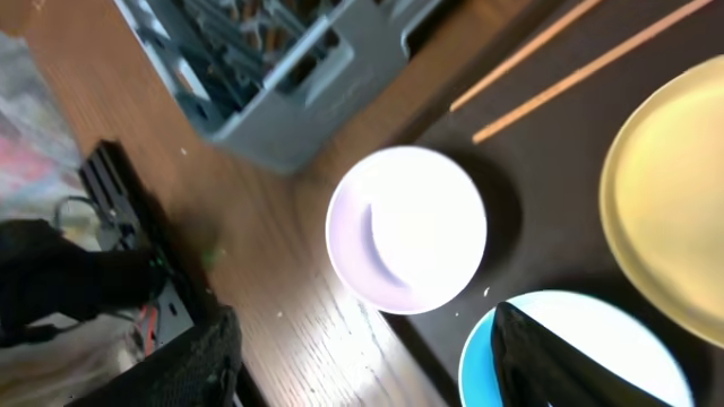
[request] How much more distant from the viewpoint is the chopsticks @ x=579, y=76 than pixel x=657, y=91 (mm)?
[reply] Roughly 39 millimetres farther from the camera.
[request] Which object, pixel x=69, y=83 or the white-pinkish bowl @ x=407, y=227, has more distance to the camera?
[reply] That's pixel x=69, y=83.
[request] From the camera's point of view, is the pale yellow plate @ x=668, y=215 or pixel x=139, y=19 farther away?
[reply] The farther one is pixel x=139, y=19.
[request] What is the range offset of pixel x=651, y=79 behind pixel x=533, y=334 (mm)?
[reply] By about 182 millimetres.
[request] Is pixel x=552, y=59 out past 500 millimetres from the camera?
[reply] no
